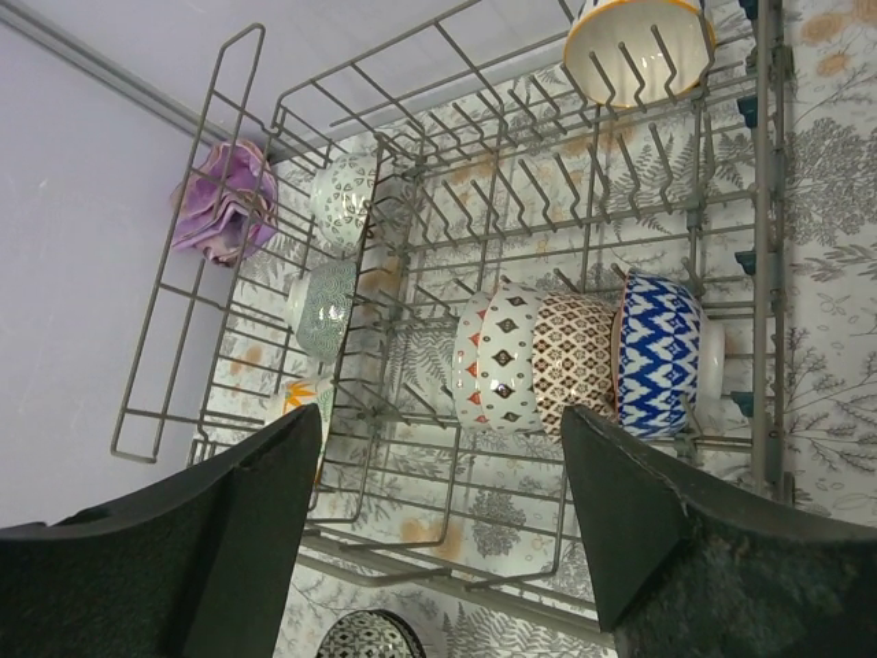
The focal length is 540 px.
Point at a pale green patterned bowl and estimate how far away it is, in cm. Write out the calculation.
Location: (321, 295)
Opposite edges: (310, 355), (327, 263)
Size in pixels = √((327 − 310)² + (355 − 263)²) = 94 px
Physical size ≈ 9.7 cm
Depth = focal length × physical size ÷ size in pixels = 540 × 9.7 ÷ 94 = 55.7 cm
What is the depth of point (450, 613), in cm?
48.1
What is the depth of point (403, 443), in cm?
56.7
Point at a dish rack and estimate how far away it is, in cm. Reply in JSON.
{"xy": [515, 178], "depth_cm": 57.7}
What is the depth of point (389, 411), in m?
0.59
